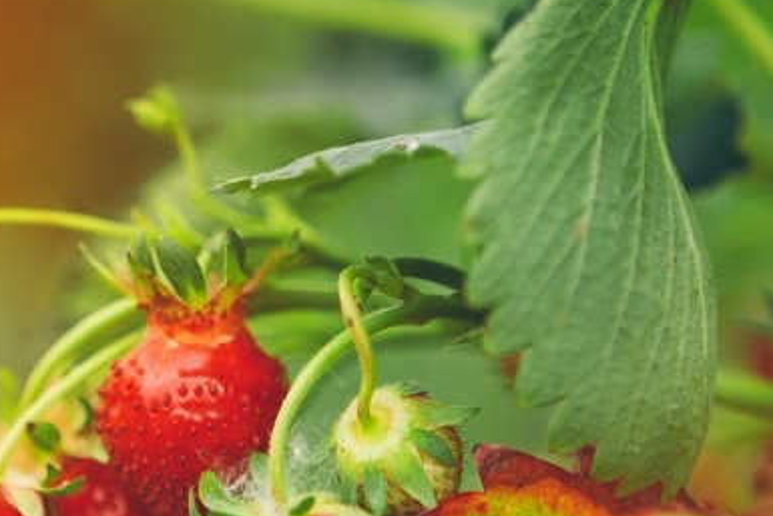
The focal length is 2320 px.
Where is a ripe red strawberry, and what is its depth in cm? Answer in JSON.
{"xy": [187, 388], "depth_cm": 34.7}
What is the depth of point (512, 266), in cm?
31.8
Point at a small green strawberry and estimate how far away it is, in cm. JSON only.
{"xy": [400, 450], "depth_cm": 33.1}
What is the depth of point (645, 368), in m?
0.32
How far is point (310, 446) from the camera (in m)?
0.34
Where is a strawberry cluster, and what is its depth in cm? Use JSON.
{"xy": [189, 510], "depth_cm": 33.7}
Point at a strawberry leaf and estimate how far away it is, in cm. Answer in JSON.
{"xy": [597, 207], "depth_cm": 32.1}
